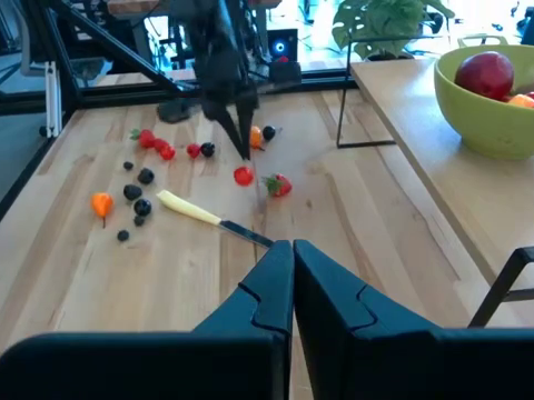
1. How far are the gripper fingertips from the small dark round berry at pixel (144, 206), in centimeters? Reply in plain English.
The straight-line distance between the gripper tips and the small dark round berry at pixel (144, 206) is 42.9 cm.
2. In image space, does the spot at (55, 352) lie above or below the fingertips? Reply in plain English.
In the shot, the spot at (55, 352) is below the fingertips.
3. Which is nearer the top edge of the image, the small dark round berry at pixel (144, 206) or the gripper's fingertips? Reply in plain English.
The small dark round berry at pixel (144, 206) is closer to the top edge than the gripper's fingertips.
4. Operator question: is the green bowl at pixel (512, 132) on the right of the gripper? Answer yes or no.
Yes
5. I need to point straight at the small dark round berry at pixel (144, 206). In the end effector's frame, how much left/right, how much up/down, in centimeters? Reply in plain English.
To center the small dark round berry at pixel (144, 206) on the tool axis, the gripper moves 17.5 cm to the left and 13.1 cm down.
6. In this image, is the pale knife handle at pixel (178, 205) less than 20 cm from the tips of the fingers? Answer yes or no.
No
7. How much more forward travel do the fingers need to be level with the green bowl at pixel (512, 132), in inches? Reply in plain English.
Along the tool axis, the green bowl at pixel (512, 132) sits beyond the tool tip by 7.3 in.
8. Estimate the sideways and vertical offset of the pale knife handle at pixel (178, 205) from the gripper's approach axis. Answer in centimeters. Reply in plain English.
The alignment correction needed for the pale knife handle at pixel (178, 205) in the gripper's own frame is 13.0 cm to the left and 13.3 cm down.
